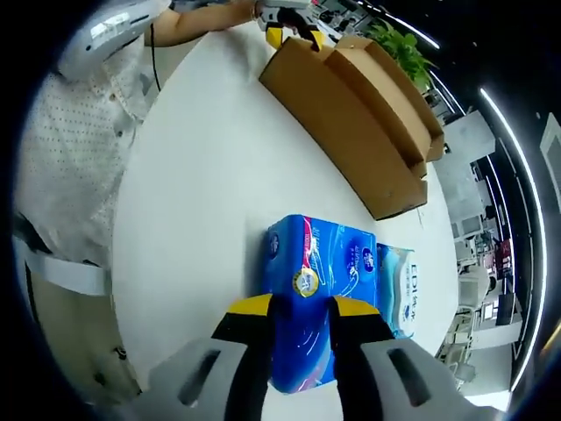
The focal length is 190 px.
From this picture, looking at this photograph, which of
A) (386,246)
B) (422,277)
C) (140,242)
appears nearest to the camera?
(140,242)

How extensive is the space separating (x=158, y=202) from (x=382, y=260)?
0.23 metres

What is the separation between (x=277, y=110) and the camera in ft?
0.77

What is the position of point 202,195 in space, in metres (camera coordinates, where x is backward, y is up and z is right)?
(-0.148, 0.017, -0.082)

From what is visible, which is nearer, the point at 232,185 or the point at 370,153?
the point at 232,185

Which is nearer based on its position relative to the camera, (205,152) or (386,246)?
(205,152)

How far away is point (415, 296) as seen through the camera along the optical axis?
0.19 metres

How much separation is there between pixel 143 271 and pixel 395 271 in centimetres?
24.9

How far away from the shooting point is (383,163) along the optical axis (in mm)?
217

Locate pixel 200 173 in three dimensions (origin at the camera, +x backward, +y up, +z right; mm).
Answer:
(-152, 38, -88)

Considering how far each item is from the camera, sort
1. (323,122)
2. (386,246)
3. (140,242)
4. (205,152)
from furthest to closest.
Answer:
(323,122), (386,246), (205,152), (140,242)

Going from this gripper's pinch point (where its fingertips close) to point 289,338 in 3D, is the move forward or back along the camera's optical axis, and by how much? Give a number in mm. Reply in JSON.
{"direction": "back", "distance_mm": 30}

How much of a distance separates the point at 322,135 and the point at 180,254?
0.23m

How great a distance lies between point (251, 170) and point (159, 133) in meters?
0.11

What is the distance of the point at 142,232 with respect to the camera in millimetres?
109

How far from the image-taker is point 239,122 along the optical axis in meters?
0.19

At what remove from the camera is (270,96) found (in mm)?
236

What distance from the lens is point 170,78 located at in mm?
151

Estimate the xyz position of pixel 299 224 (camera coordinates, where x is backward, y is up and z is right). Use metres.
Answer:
(-0.125, -0.008, 0.003)

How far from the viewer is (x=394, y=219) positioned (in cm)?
32.4

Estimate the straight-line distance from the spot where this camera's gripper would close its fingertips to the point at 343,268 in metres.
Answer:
0.03

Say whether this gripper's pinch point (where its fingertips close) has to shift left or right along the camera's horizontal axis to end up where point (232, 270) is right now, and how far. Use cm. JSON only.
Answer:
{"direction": "left", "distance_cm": 6.4}

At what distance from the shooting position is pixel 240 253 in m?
0.15

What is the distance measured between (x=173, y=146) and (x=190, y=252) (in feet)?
0.34

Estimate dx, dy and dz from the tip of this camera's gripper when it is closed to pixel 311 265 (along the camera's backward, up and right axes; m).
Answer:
(0.009, 0.021, 0.000)

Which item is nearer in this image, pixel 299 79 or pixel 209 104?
pixel 209 104

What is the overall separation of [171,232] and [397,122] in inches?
15.17
